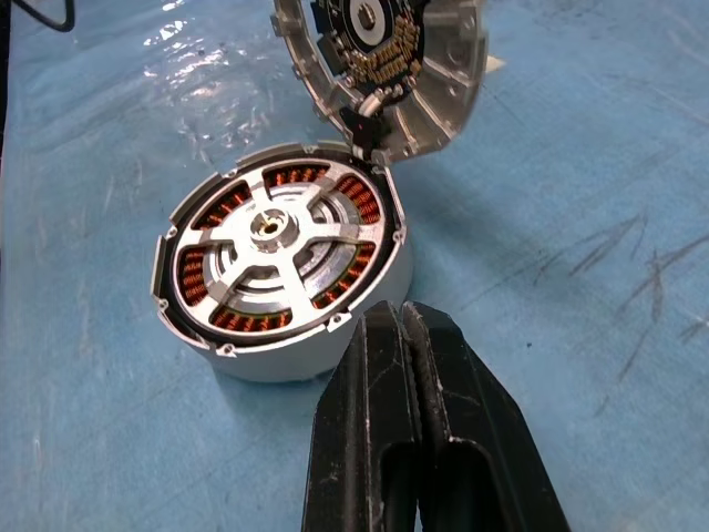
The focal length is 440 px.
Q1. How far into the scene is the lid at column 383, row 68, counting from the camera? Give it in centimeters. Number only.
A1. 13.8

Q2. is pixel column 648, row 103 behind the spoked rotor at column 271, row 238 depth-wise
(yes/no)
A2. yes

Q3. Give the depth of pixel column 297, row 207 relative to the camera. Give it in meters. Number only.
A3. 0.158

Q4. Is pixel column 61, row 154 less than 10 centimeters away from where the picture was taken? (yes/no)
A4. no

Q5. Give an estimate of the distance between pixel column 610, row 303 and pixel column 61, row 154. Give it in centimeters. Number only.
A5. 32.7

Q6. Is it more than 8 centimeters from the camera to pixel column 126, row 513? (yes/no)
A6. yes

